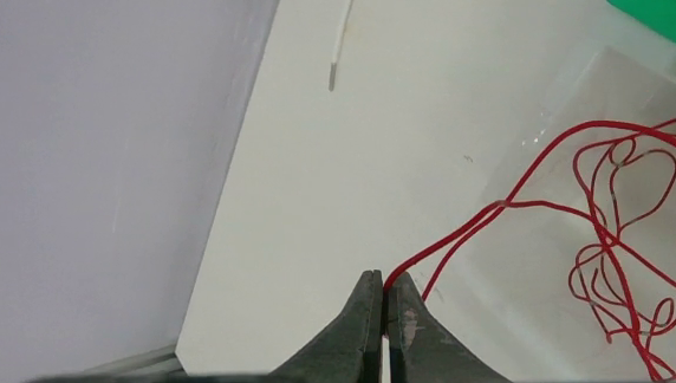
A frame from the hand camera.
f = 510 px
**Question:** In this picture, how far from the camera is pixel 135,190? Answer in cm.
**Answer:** It's about 48.6 cm away.

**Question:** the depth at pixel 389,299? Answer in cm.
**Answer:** Maybe 11.7 cm.

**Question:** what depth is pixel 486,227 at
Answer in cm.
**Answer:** That's 29.3 cm.

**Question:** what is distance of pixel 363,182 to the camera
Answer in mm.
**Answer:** 370 mm, roughly.

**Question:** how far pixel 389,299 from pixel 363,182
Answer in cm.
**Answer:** Somewhere around 25.5 cm.

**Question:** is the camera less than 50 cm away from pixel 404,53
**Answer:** yes

